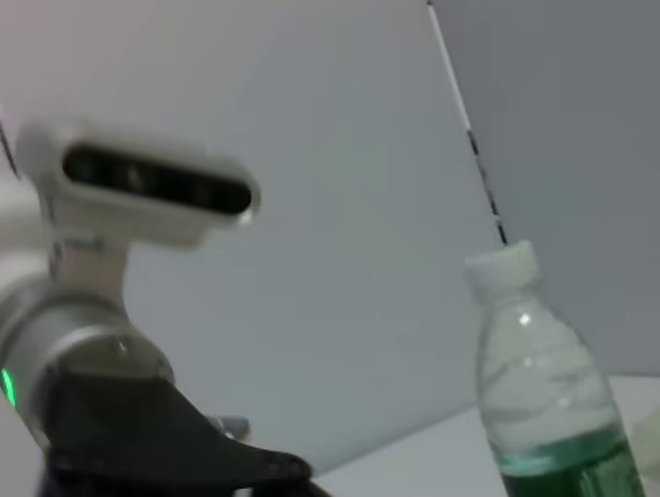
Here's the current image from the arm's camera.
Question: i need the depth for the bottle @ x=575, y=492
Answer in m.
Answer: Approx. 0.423 meters.

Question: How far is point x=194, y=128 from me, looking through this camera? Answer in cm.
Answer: Approx. 89.7 centimeters.

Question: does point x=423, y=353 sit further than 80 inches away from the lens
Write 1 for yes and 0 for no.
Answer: 0

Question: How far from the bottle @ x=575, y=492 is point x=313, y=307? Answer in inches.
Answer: Approx. 20.3 inches.

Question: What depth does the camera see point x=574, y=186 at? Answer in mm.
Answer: Approx. 861 millimeters.

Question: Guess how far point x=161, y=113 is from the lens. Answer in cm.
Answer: Approx. 88.9 centimeters.

